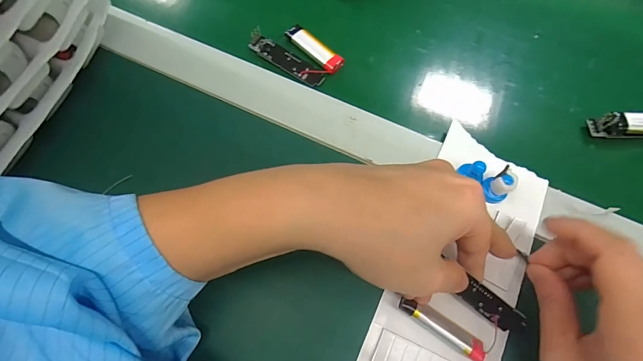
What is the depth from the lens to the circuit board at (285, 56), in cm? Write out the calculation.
Opposite edges: (250, 34), (320, 85)
True size across the view ≈ 7.3 cm
Apparent size = √((320 − 250)² + (85 − 34)²) = 87 px
Focal length ≈ 350 px
Distance from the camera = focal length × true size / apparent size = 350 × 7.3 / 87 = 29.4 cm
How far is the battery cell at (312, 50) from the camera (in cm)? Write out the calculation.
Opposite edges: (284, 32), (337, 71)
True size across the view ≈ 5.6 cm
Apparent size = √((337 − 284)² + (71 − 32)²) = 66 px
Distance from the camera = focal length × true size / apparent size = 350 × 5.6 / 66 = 29.7 cm
